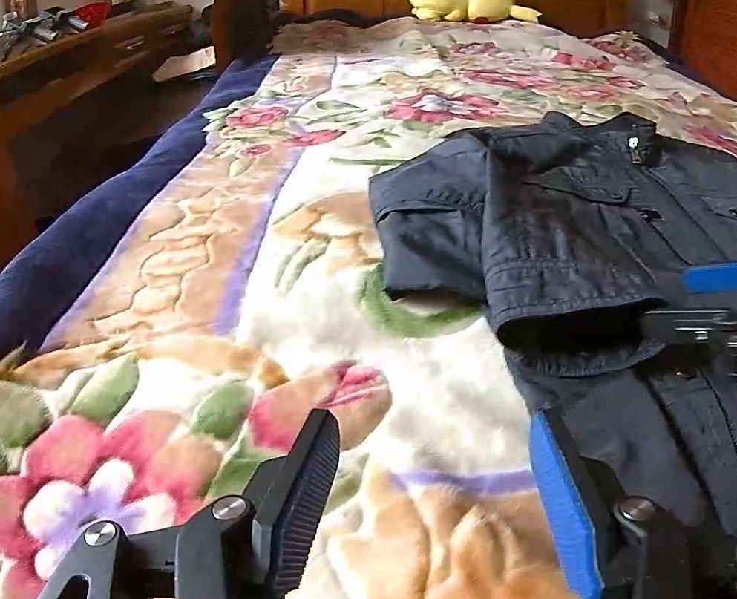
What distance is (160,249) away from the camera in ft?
1.343

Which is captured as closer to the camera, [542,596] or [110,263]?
[542,596]

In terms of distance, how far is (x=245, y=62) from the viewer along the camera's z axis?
42.15 inches

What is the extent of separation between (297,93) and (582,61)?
2.701 ft

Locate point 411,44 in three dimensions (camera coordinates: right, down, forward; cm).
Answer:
(10.4, -75.3, 120.4)

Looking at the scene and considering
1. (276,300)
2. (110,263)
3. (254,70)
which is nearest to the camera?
(276,300)

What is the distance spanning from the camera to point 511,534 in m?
0.174

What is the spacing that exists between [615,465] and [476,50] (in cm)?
130.9

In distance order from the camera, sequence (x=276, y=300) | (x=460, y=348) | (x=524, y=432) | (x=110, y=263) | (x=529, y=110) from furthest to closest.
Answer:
(x=529, y=110) > (x=110, y=263) > (x=276, y=300) > (x=460, y=348) > (x=524, y=432)

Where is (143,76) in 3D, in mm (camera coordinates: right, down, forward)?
(-804, -759, 1321)

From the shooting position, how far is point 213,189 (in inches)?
19.96

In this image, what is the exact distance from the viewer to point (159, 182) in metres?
0.532

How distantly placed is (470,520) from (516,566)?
0.031 m

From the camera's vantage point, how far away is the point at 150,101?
121.4 cm

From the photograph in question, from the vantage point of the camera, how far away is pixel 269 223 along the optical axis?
1.414ft

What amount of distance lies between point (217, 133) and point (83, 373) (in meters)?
0.513

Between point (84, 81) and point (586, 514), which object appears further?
point (84, 81)

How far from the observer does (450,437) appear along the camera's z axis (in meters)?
0.232

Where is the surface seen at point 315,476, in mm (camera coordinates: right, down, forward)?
(-13, 39, 97)

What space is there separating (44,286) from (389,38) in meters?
1.272

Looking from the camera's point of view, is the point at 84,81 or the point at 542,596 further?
the point at 84,81

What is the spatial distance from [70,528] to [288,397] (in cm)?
15.4

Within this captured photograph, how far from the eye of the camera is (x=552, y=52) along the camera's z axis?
1160 millimetres
